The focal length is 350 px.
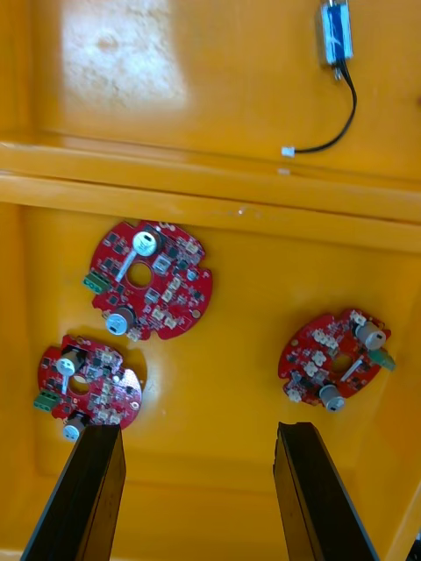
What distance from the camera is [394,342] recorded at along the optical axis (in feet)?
0.92

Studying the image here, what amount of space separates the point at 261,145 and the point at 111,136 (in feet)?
0.33

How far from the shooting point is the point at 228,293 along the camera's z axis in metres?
0.26

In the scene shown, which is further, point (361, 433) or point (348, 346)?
point (361, 433)

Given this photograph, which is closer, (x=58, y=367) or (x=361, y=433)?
(x=58, y=367)

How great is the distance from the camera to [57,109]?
8.74 inches

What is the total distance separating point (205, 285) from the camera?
0.25 meters

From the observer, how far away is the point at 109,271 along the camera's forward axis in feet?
0.83

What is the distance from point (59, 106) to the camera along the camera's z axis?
0.727 feet

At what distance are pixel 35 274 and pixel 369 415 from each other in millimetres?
307

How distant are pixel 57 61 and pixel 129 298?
162 mm

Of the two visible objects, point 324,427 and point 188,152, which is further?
point 324,427

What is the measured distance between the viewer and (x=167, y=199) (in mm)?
178

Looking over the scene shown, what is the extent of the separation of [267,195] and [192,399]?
0.646ft

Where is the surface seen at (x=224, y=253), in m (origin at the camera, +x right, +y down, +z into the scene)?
(0.017, -0.013, 0.253)

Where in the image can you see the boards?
(148, 278)

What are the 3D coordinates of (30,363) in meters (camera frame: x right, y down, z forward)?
(-0.144, 0.077, 0.287)

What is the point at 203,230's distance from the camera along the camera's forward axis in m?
0.25
